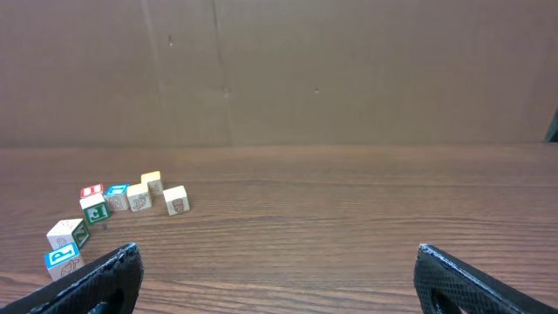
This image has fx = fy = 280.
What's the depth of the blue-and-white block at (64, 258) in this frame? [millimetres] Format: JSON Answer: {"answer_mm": 314}
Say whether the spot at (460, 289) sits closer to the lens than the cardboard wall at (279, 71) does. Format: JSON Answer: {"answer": true}
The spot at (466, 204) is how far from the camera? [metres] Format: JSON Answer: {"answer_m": 0.408}
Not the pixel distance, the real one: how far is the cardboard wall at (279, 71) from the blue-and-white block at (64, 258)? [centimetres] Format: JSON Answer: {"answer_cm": 45.3}
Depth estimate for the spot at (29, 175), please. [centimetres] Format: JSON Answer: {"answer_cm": 56.6}
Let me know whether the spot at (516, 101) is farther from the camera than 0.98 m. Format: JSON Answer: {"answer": false}
